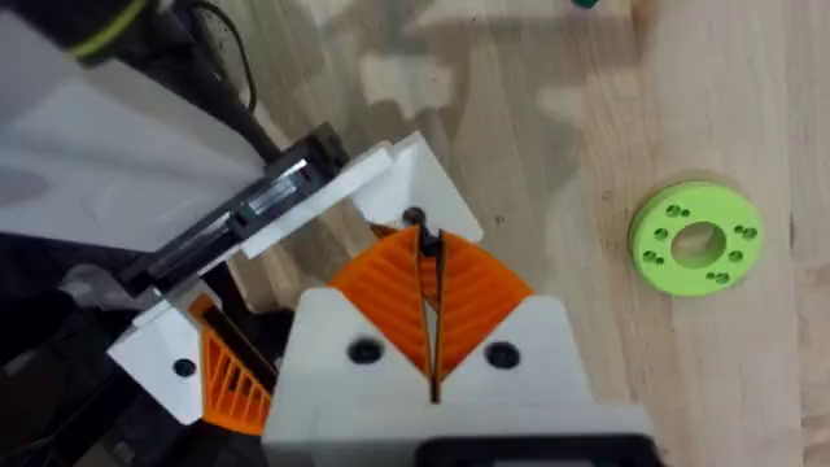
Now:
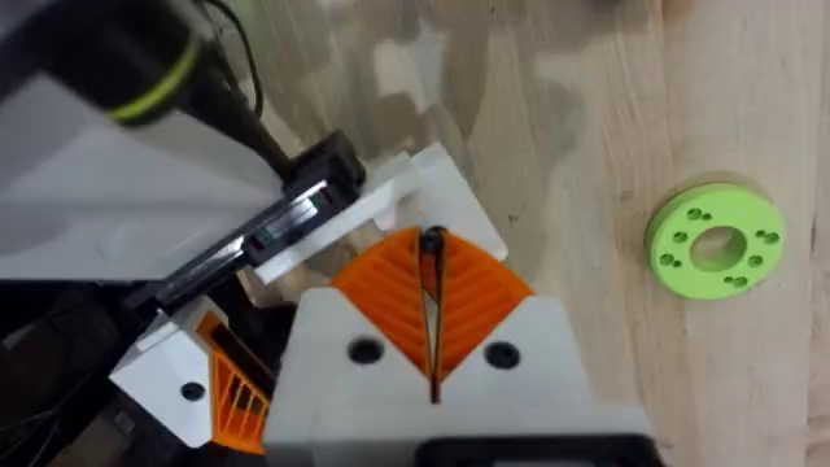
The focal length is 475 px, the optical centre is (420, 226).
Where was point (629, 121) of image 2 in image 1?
[607, 122]
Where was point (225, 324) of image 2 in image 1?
[218, 307]
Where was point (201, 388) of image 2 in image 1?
[192, 365]
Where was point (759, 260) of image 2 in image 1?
[739, 255]
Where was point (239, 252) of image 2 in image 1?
[225, 228]
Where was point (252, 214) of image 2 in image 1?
[236, 191]
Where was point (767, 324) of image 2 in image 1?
[753, 322]
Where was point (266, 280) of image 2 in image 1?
[252, 253]
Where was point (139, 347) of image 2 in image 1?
[135, 323]
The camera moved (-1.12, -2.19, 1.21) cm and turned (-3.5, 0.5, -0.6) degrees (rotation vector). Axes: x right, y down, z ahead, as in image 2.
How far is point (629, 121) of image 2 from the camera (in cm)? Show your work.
In image 1: (607, 122)
Lens distortion: small
Corrected for the turn = (607, 122) rotated by (3.5, -0.5, 0.6) degrees = (606, 94)
Parallax in y = 94 - 121 = -27 px
Pixels from centre = 94 - 226 = -132 px
Depth = (focal length * move down - pixels from centre * move ahead) / parallax = (475 * (-2.19) - (-132) * 1.21) / (-27) = (-1040.25 - (-159.72)) / (-27) = -880.53 / (-27) = 32.6 cm
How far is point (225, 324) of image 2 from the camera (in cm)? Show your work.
In image 1: (218, 307)
Lens distortion: small
Corrected for the turn = (218, 307) rotated by (3.5, -0.5, 0.6) degrees = (214, 276)
Parallax in y = 276 - 324 = -48 px
Pixels from centre = 276 - 226 = 50 px
Depth = (focal length * move down - pixels from centre * move ahead) / parallax = (475 * (-2.19) - 50 * 1.21) / (-48) = (-1040.25 - 60.5) / (-48) = -1100.75 / (-48) = 22.9 cm
